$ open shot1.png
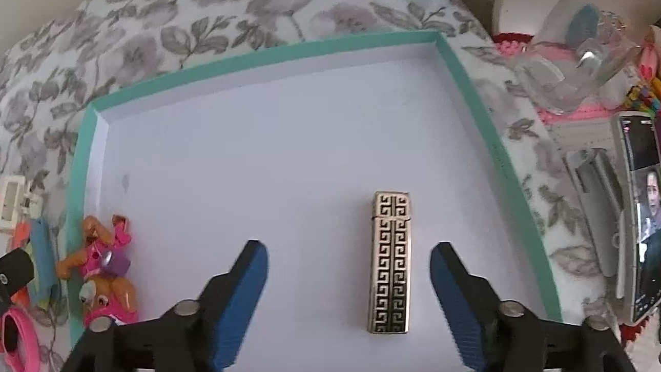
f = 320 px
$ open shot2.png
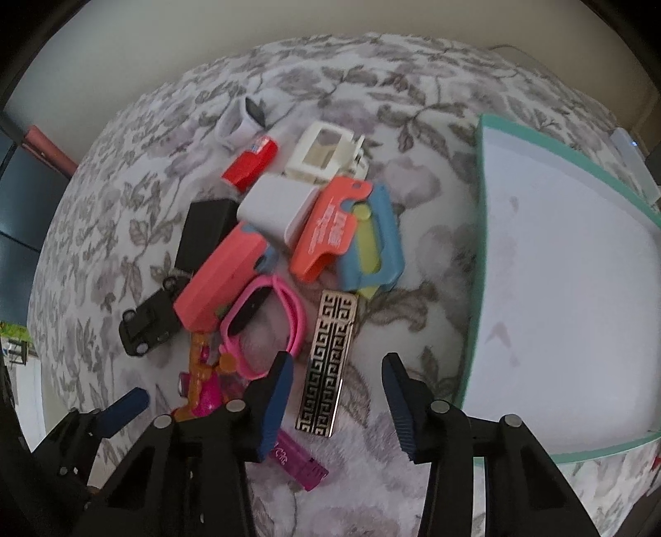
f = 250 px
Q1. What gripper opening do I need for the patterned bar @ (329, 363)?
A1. 19 millimetres

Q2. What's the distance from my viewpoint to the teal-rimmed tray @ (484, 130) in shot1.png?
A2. 201 millimetres

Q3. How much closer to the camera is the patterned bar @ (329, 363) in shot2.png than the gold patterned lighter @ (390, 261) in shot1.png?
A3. 35 millimetres

